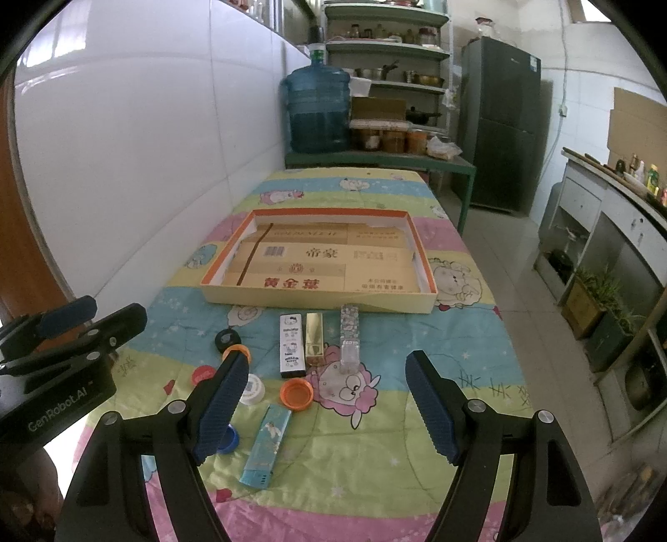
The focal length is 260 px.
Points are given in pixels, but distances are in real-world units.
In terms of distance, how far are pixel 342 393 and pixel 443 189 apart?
7.999 feet

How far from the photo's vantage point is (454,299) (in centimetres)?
32.0

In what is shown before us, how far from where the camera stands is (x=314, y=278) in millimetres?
357

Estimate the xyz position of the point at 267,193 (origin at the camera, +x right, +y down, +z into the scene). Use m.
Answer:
(-0.165, -0.248, 0.647)

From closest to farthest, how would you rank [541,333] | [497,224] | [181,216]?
[181,216] < [541,333] < [497,224]

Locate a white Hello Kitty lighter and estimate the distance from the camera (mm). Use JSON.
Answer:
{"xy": [291, 346], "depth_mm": 261}

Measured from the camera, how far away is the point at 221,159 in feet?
1.652

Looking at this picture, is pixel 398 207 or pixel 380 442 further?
pixel 398 207

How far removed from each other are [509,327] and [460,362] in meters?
0.922

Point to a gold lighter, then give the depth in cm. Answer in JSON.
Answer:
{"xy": [316, 340], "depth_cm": 26.1}

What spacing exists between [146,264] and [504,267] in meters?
1.568

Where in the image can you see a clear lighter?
(349, 340)

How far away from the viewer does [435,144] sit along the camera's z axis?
89.9 cm

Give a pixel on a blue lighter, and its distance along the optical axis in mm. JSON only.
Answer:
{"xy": [267, 446], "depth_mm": 179}

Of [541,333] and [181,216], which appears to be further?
[541,333]

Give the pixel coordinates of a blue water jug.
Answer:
(317,111)

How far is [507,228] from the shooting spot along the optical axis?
5.217 ft

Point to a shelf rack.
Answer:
(388, 50)

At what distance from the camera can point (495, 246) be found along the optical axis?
1.392m

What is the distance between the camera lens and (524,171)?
1546mm

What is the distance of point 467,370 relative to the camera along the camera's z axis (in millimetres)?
237

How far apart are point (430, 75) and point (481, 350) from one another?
2228mm

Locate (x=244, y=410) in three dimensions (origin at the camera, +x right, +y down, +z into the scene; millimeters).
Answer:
(-80, 119, 216)
